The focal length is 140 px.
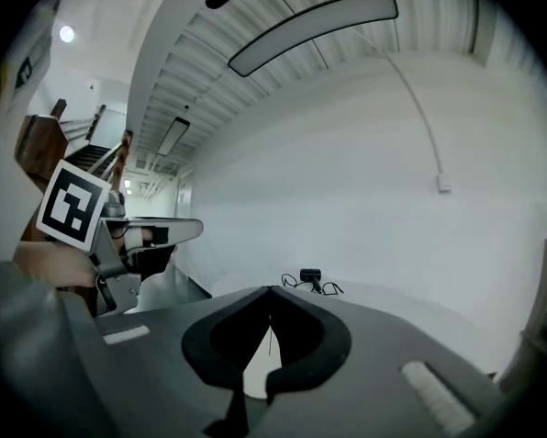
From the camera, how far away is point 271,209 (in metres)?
1.15

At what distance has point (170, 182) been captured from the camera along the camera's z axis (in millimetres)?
3872

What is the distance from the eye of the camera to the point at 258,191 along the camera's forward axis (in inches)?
50.19

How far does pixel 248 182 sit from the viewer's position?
1.38 metres

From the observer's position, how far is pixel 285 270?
99.0 cm

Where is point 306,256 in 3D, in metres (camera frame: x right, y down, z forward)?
(0.228, 0.255, 0.909)

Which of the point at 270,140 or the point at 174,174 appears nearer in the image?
the point at 270,140

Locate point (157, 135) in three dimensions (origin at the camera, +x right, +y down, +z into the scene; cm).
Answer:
(-236.8, -172.6, 206.9)

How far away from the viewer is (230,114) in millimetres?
1775

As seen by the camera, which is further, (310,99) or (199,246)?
(199,246)

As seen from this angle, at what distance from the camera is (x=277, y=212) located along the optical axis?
3.629 feet

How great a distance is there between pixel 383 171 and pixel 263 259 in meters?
1.06

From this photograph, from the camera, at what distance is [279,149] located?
3.848 feet

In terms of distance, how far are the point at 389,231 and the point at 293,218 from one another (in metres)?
0.62

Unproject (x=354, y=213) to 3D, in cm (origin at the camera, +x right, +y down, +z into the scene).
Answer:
(48.1, -3.3, 75.7)

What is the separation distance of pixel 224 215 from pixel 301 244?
40.48 inches

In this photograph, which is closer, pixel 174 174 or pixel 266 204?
pixel 266 204

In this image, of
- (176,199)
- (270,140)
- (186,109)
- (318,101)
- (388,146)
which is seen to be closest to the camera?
(388,146)

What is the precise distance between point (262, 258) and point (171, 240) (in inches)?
41.75

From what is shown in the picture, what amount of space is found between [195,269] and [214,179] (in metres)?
1.44

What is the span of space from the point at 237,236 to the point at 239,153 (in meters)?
0.99

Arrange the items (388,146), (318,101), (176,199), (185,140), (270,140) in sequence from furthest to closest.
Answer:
(176,199) → (185,140) → (270,140) → (318,101) → (388,146)

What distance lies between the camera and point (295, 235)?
3.227ft
